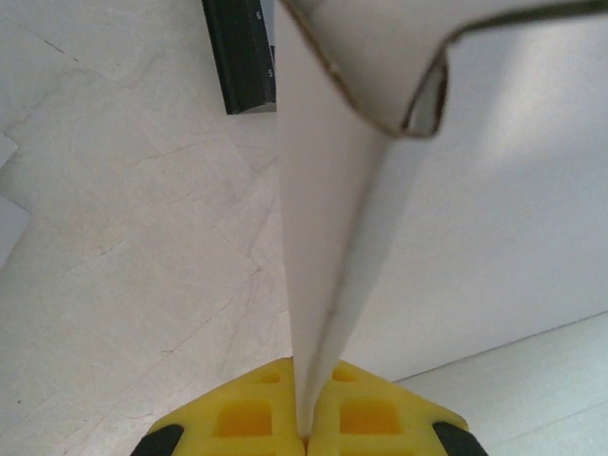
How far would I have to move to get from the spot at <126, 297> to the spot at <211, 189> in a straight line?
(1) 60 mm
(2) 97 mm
2
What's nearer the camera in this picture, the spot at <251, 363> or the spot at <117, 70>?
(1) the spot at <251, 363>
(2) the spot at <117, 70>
2
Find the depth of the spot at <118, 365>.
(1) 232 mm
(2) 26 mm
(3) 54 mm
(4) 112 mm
1
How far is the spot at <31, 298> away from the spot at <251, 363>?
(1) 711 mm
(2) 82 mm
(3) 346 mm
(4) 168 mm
4
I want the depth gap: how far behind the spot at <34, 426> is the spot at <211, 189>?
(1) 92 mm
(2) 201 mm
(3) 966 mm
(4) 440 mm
1
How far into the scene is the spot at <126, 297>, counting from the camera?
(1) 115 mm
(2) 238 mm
2
